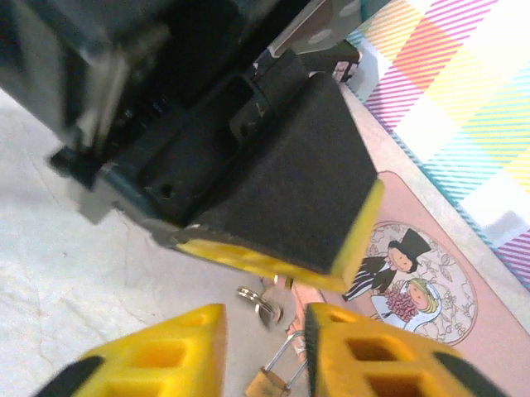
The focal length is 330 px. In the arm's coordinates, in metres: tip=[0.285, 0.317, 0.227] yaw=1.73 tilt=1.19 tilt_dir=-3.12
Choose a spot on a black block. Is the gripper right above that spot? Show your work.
Black block: pixel (273, 165)
Where the gripper would land: below the image
Gap right in the image ~ -0.012 m
Gap up in the image ~ 0.022 m
Image right, in the arm's axes = (cos(yaw), sin(yaw)) = (cos(1.73), sin(1.73)) = (-0.159, 0.987)
Image up, in the arm's axes = (-sin(yaw), cos(yaw)) = (-0.987, -0.159)
Move = gap right * image right + gap up * image up = -0.012 * (-0.159, 0.987) + 0.022 * (-0.987, -0.159) = (-0.020, -0.015) m
Goal = tip + move = (0.285, 0.317) + (-0.020, -0.015) = (0.265, 0.302) m
Distance to move = sqrt((-0.020)**2 + (-0.015)**2) = 0.025 m
Lined up (within 0.02 m)? 0.025 >= 0.02, so no
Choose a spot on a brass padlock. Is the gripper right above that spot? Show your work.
Brass padlock: pixel (269, 383)
Where the gripper would land: below the image
Gap right in the image ~ 0.067 m
Gap up in the image ~ 0.023 m
Image right, in the arm's axes = (cos(yaw), sin(yaw)) = (cos(1.73), sin(1.73)) = (-0.159, 0.987)
Image up, in the arm's axes = (-sin(yaw), cos(yaw)) = (-0.987, -0.159)
Move = gap right * image right + gap up * image up = 0.067 * (-0.159, 0.987) + 0.023 * (-0.987, -0.159) = (-0.033, 0.062) m
Goal = tip + move = (0.285, 0.317) + (-0.033, 0.062) = (0.252, 0.379) m
Distance to move = sqrt((-0.033)**2 + 0.062**2) = 0.070 m
Lined up (within 0.02 m)? 0.070 >= 0.02, so no
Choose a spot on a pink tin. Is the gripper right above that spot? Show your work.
Pink tin: pixel (431, 314)
Where the gripper would land: below the image
Gap right in the image ~ 0.188 m
Gap up in the image ~ 0.068 m
Image right, in the arm's axes = (cos(yaw), sin(yaw)) = (cos(1.73), sin(1.73)) = (-0.159, 0.987)
Image up, in the arm's axes = (-sin(yaw), cos(yaw)) = (-0.987, -0.159)
Move = gap right * image right + gap up * image up = 0.188 * (-0.159, 0.987) + 0.068 * (-0.987, -0.159) = (-0.097, 0.175) m
Goal = tip + move = (0.285, 0.317) + (-0.097, 0.175) = (0.188, 0.492) m
Distance to move = sqrt((-0.097)**2 + 0.175**2) = 0.200 m
Lined up (within 0.02 m)? 0.200 >= 0.02, so no
